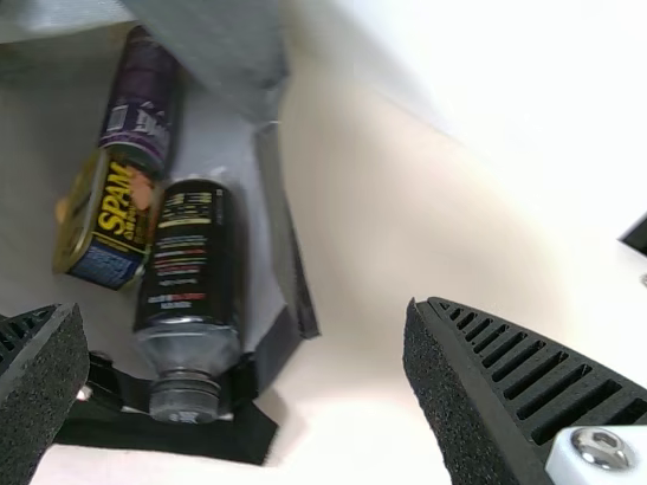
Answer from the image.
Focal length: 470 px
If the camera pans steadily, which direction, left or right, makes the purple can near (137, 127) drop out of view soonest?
right
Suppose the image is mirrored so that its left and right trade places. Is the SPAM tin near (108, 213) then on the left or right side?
right
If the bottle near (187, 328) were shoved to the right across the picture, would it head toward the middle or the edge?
the middle
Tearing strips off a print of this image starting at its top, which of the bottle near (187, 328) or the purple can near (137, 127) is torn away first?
the purple can
